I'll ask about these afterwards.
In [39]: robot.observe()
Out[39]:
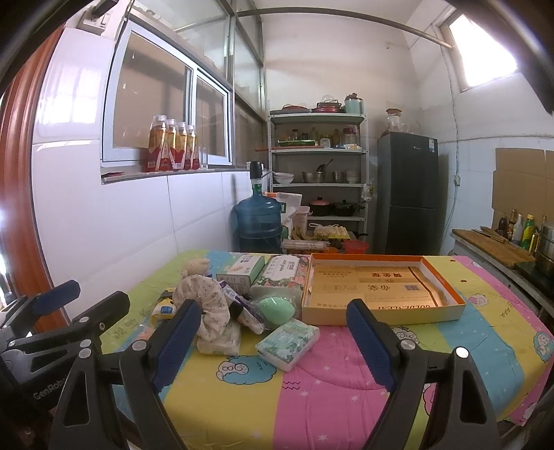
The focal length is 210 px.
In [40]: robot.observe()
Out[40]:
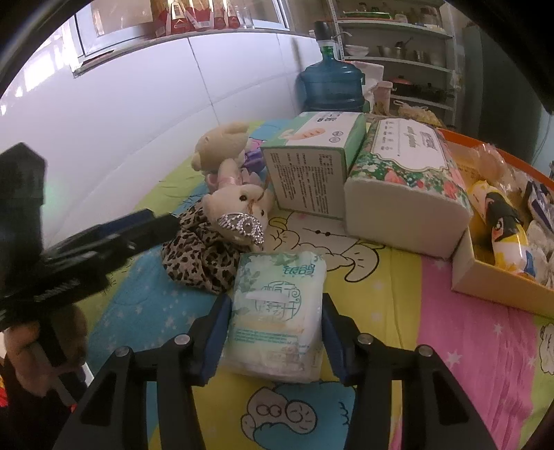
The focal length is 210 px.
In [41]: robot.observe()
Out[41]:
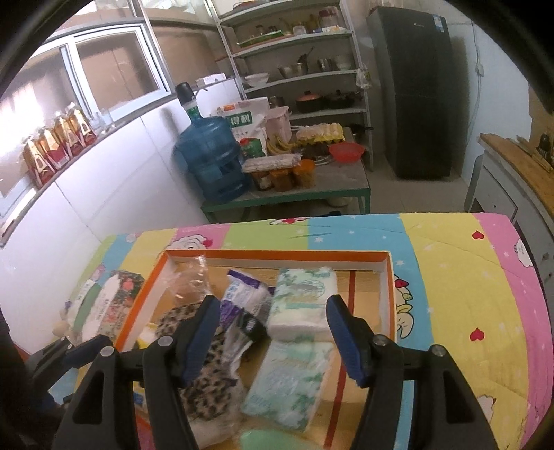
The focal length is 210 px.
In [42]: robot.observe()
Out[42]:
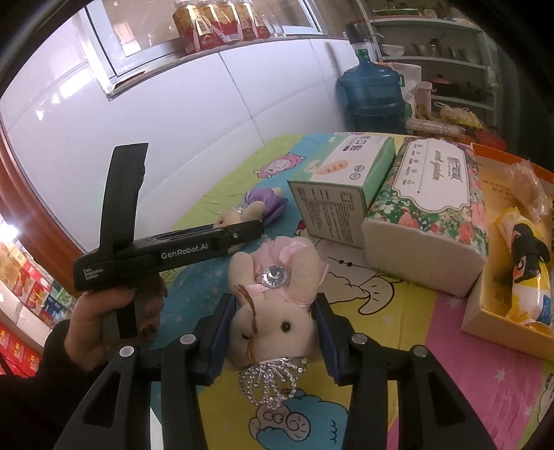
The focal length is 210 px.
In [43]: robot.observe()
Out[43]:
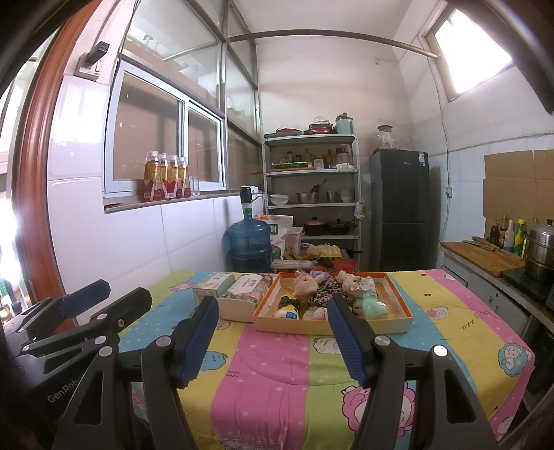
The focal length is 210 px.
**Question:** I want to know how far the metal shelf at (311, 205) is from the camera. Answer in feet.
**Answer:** 7.1

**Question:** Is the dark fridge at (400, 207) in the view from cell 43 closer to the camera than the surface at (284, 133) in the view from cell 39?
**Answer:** yes

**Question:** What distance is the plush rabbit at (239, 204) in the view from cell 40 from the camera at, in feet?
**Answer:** 0.4

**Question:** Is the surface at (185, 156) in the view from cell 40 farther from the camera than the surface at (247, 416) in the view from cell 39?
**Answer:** yes

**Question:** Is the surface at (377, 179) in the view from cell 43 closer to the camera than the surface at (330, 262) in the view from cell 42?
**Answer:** no

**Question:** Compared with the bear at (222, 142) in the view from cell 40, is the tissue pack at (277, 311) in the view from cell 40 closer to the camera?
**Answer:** yes

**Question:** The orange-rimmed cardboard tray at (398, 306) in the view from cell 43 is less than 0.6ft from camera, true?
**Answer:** no

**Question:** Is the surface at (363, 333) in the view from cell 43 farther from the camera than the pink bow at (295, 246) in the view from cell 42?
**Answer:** no

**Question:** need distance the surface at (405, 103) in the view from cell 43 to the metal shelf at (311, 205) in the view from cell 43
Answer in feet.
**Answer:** 6.4

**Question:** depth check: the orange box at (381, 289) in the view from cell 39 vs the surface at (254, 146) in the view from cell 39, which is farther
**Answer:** surface at (254, 146) in the view from cell 39

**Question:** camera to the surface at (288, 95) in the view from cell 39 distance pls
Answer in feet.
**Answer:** 6.8

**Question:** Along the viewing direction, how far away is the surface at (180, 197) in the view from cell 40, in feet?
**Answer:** 0.9

